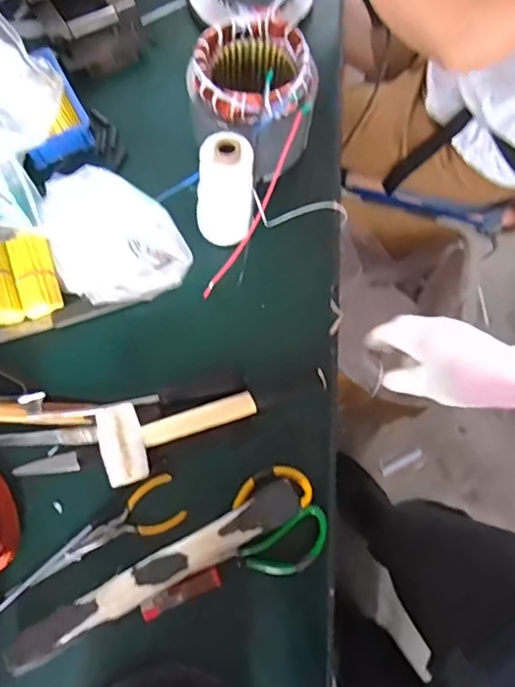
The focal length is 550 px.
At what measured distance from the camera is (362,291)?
123.2 centimetres

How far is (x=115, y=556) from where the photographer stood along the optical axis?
0.613 metres

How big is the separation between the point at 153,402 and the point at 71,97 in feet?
1.410

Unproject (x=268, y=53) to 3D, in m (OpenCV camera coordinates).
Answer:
(0.014, -0.361, 0.645)

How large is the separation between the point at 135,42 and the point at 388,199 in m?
0.582

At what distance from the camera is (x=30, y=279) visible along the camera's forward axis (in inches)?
26.33

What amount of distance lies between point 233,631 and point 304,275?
0.403 meters

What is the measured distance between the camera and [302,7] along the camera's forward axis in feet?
2.723

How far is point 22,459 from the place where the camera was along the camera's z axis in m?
0.643

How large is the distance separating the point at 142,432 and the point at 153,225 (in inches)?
10.18

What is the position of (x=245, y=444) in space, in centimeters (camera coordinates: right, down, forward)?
(-1.5, 11.4, 65.6)

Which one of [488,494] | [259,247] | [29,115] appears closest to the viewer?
[29,115]

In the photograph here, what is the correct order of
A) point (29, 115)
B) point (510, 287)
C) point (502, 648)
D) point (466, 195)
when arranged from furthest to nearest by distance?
point (510, 287), point (466, 195), point (29, 115), point (502, 648)

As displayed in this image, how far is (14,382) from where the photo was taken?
630mm

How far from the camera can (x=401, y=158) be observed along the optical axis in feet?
3.310

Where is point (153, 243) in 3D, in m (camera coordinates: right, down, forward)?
(-0.136, -0.131, 0.701)

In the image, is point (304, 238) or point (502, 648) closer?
point (502, 648)

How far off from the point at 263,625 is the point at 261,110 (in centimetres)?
55.4

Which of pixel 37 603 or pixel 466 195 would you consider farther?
pixel 466 195

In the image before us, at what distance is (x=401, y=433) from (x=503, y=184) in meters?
0.768

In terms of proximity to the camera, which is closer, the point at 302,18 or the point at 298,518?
the point at 298,518

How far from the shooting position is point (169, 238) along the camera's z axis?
0.692m

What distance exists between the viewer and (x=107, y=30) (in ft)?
2.554
